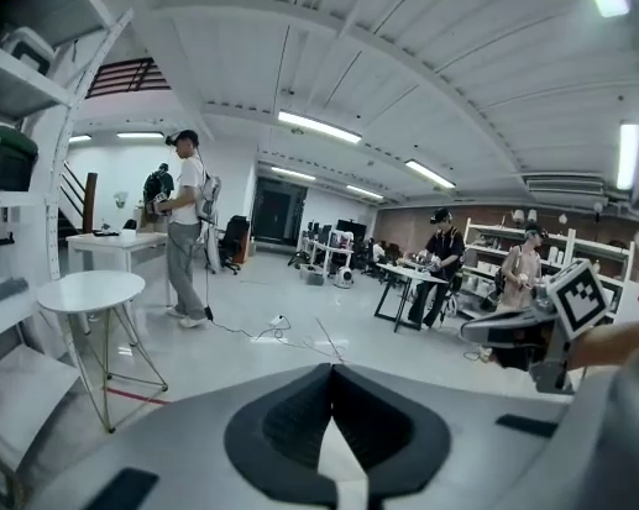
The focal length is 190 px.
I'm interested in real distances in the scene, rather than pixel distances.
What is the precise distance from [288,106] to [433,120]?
2.143m

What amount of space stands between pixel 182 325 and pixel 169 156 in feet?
13.388

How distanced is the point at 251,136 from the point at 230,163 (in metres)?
0.760

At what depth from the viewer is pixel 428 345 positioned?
6.093 ft

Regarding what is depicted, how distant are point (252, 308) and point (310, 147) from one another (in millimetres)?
3630

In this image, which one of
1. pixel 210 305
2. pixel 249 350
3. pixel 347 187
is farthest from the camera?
pixel 347 187

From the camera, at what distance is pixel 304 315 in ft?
7.214

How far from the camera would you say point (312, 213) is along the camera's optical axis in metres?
5.321

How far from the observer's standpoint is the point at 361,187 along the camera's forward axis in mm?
5317

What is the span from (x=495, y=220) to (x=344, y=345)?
4190mm

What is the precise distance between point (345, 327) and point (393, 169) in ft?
12.823

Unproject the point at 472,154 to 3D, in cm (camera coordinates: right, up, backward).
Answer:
(256.1, 177.2, -243.9)

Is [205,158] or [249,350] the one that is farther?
[205,158]

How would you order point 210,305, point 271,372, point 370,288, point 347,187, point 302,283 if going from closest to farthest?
point 271,372 < point 210,305 < point 302,283 < point 370,288 < point 347,187

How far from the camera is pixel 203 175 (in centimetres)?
135.6

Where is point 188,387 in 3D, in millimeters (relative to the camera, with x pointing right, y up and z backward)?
(-809, -779, -839)

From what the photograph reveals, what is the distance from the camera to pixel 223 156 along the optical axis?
3.746 m

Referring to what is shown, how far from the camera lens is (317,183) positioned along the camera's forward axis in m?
5.221

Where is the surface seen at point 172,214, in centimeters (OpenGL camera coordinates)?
(-117.5, 34.6, -128.4)

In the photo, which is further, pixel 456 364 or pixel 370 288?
pixel 370 288

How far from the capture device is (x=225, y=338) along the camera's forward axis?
4.663ft

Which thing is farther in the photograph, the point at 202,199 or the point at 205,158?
the point at 205,158

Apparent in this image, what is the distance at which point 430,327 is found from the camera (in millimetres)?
2367
